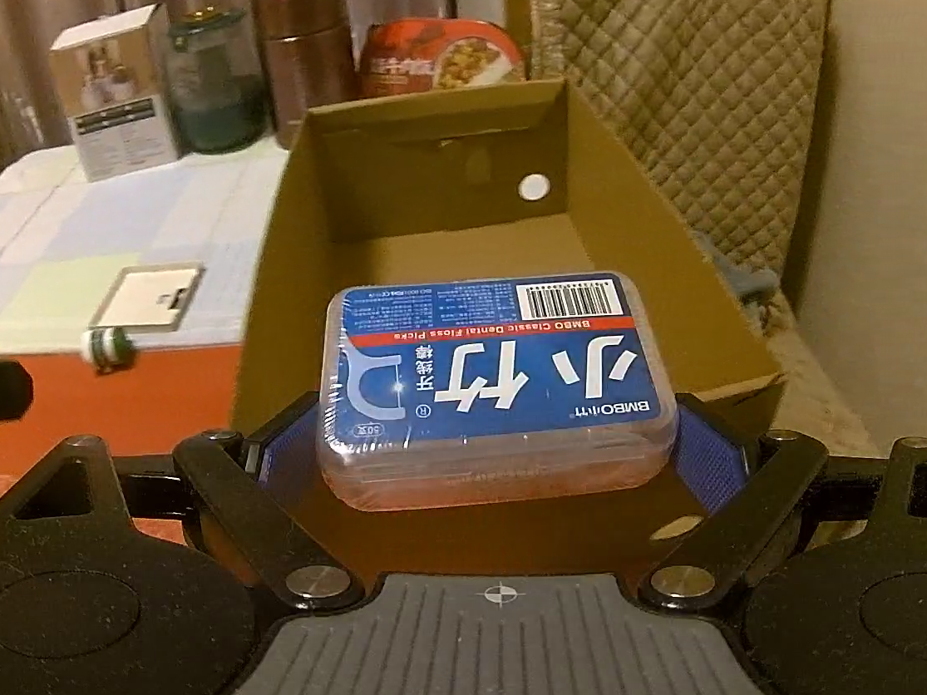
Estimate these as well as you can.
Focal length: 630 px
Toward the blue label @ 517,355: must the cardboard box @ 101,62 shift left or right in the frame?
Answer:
right
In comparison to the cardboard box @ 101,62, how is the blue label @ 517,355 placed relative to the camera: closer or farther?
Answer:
closer
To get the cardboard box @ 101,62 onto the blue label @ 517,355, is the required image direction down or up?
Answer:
down
